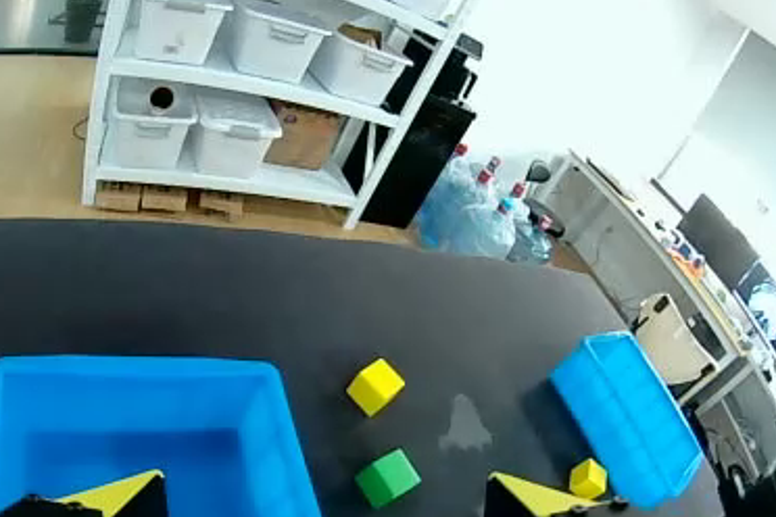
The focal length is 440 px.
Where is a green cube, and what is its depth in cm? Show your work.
Location: (391, 476)
Edges: (363, 494), (409, 464)
Size in the image = √((409 − 363)² + (494 − 464)²) = 55 px
Actual size ≈ 3.9 cm
Depth = focal length × actual size / size in the image = 440 × 3.9 / 55 = 31.2 cm
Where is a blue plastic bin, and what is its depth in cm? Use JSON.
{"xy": [626, 413], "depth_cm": 40.1}
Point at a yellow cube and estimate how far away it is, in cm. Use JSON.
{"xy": [376, 384], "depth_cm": 34.8}
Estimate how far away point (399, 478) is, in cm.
29.6
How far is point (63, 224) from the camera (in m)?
0.356
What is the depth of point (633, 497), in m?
0.382
